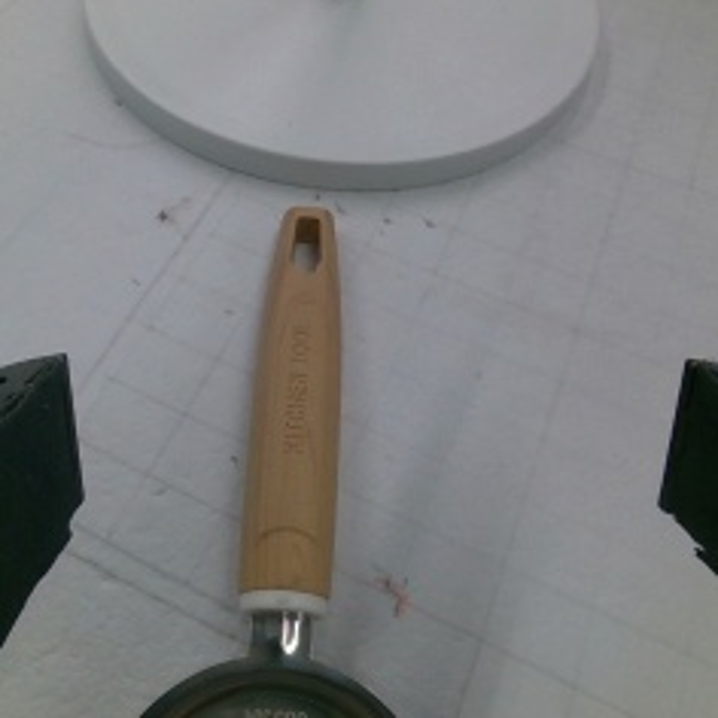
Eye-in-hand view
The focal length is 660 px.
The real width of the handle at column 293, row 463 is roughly 2.2 centimetres.
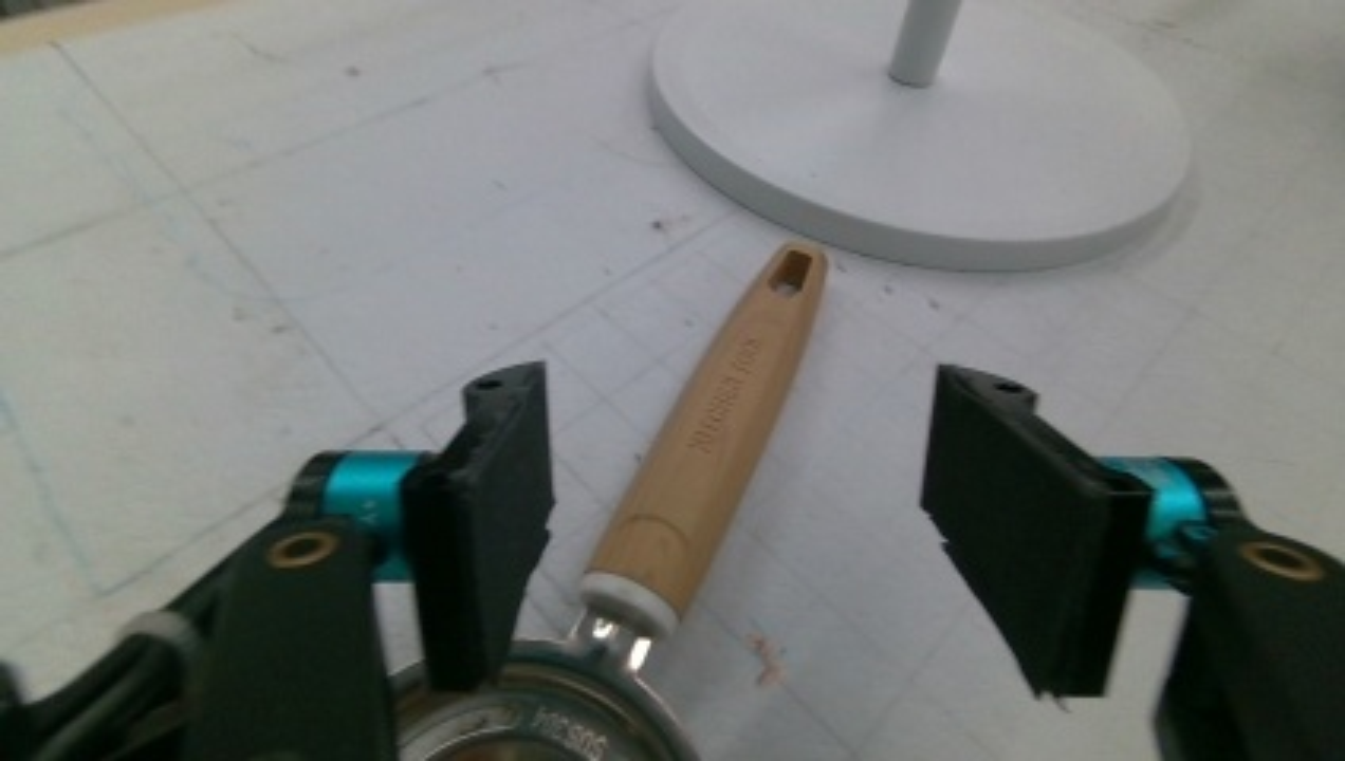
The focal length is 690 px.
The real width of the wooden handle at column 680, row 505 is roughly 2.1 centimetres.
